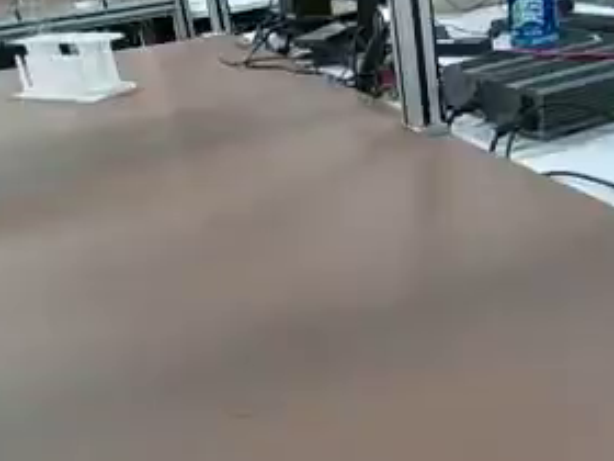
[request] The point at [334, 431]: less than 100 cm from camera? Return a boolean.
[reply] True
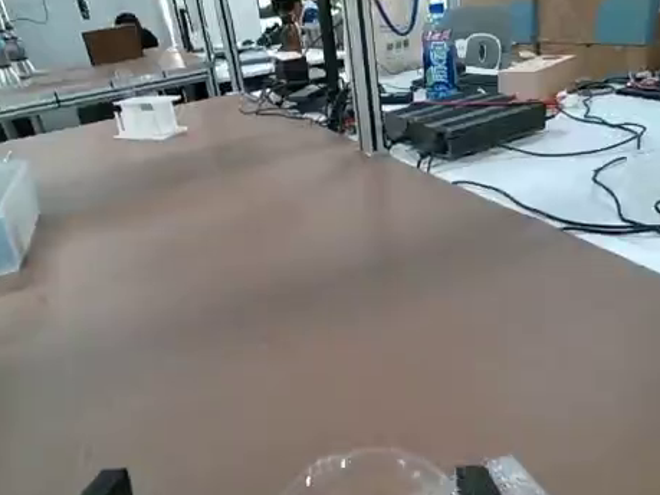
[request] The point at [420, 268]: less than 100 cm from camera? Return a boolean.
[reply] True
